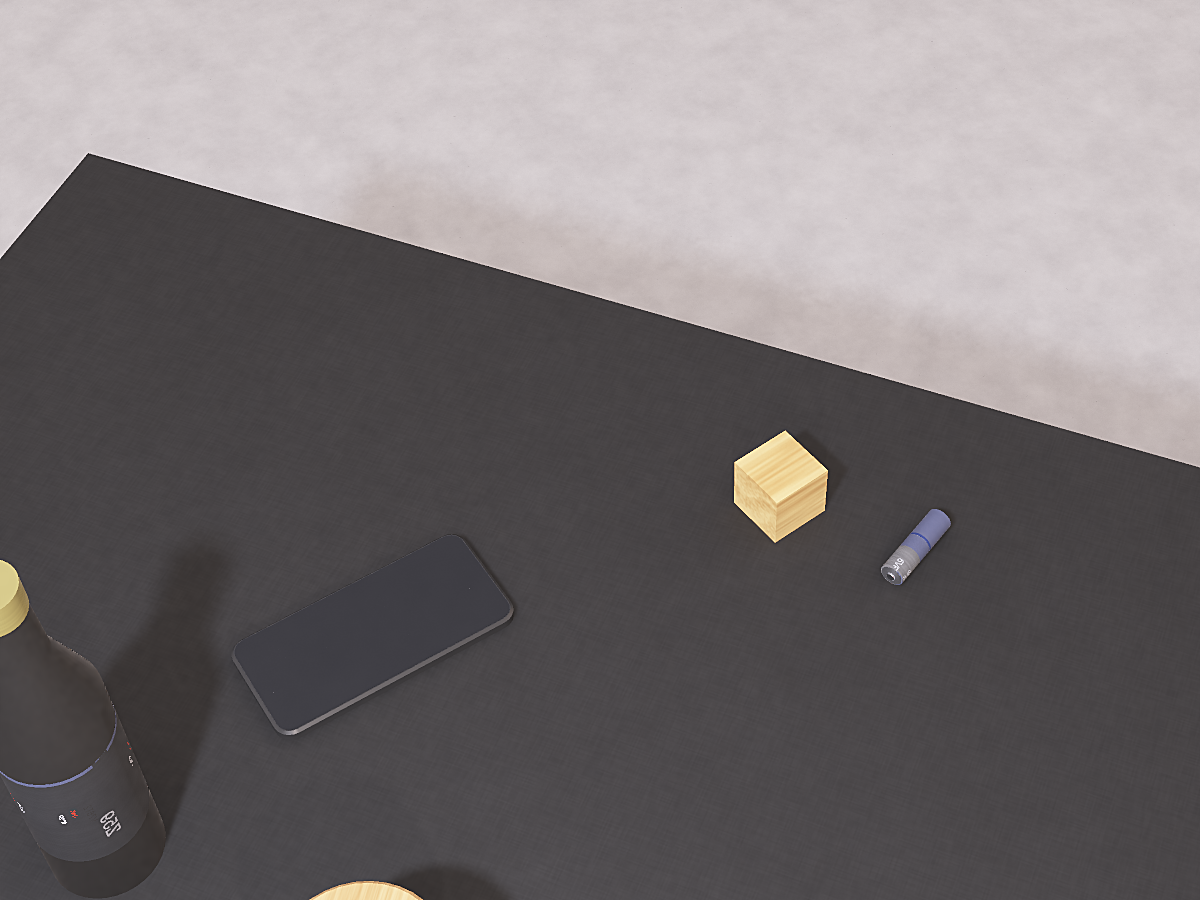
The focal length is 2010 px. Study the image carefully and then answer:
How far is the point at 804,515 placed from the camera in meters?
1.144

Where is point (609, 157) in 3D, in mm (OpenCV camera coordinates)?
(13, -392, 2701)

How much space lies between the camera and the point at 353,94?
2.801m

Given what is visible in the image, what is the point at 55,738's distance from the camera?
910mm

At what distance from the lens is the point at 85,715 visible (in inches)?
36.14

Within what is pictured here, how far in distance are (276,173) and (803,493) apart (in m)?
1.719

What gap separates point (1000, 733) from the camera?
3.475 ft

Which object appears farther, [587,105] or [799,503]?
[587,105]

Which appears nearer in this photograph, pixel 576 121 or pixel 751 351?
pixel 751 351

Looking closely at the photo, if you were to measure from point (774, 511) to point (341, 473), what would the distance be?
0.259 meters

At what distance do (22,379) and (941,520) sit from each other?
56.6 cm

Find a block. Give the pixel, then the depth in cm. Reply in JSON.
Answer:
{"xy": [780, 486], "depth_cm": 112.1}

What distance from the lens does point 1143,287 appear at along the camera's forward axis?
251.4cm

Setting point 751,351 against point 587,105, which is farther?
point 587,105

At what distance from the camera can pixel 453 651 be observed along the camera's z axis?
1.099m

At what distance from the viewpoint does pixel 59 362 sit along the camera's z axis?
125.1cm

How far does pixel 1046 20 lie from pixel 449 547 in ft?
6.439

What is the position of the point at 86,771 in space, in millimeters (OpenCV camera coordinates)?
(-239, 149, 935)
